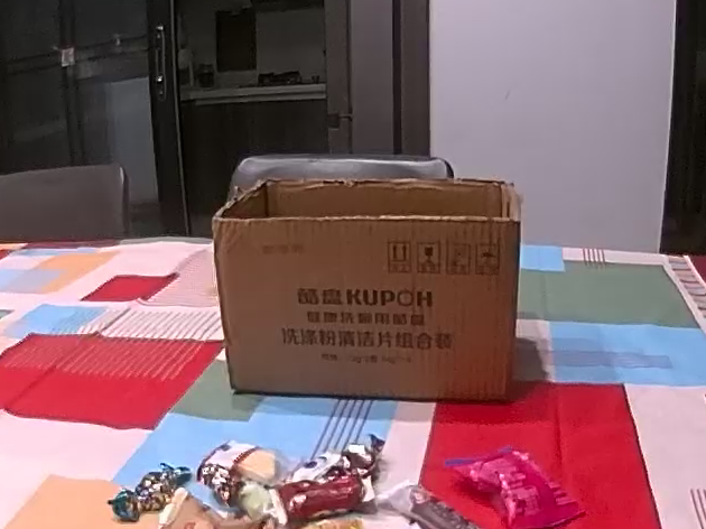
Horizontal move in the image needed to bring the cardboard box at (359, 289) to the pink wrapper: right.
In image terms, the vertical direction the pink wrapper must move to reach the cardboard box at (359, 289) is up.
